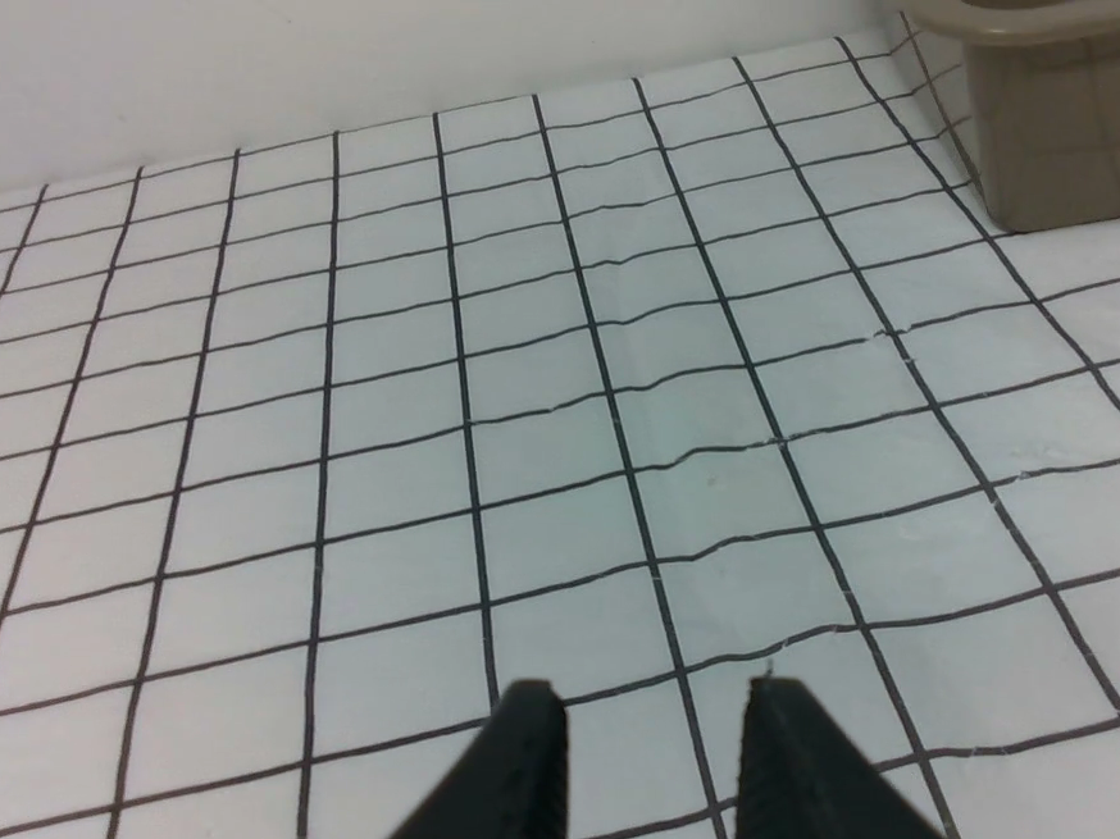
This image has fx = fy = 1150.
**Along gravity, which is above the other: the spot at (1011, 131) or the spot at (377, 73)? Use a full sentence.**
The one that's higher is the spot at (1011, 131).

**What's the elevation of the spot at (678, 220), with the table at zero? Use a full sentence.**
Measured up from the table, the spot at (678, 220) is at 0mm.

